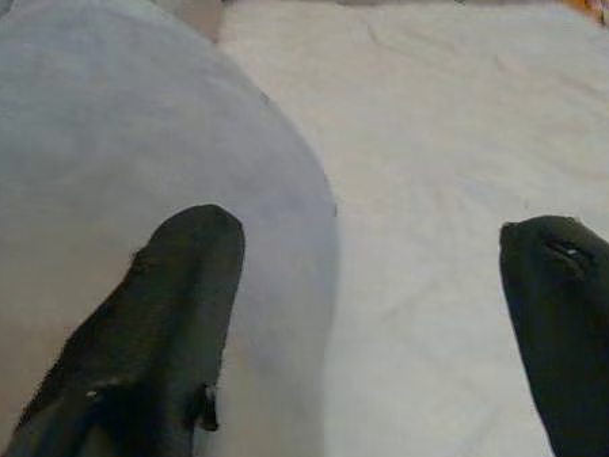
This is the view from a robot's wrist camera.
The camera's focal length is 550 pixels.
Prompt: Need to know if the spot at 391,136 is further from the camera than the spot at 411,2.
Response: no

Prompt: Distance, the spot at 351,160 to the spot at 589,327? In millimetres, please. Digits only.
Response: 476

Prompt: the depth at the spot at 351,160? In millimetres, please. Digits only.
Response: 539

Prompt: Calculate the distance from the spot at 391,136 to the spot at 107,181. In millimetres, please. Digits only.
Response: 443

Prompt: depth of the spot at 107,181
In millimetres, please. Digits only.
Response: 178

Prompt: How much distance separates the camera from the spot at 389,235? In millimetres, please. Digits only.
Response: 441

